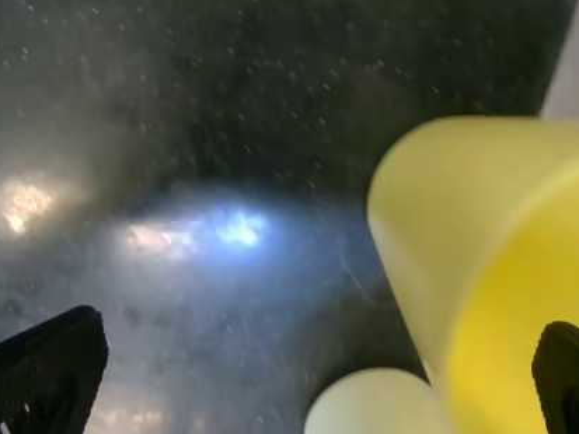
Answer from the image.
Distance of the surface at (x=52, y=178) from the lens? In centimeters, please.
~14.6 centimeters
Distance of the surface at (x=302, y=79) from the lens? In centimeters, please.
~14.9 centimeters
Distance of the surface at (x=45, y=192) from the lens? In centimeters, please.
~14.7 centimeters
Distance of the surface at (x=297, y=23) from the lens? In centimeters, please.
~14.3 centimeters
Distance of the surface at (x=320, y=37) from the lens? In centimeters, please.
~14.5 centimeters
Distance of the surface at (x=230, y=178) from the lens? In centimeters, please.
~15.5 centimeters
